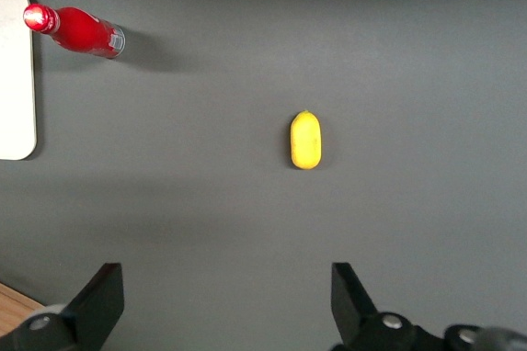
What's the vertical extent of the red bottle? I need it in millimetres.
182
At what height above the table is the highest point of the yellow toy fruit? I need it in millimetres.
49
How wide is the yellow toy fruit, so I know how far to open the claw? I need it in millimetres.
44
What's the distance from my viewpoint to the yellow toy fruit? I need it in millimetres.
512
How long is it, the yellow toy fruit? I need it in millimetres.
87
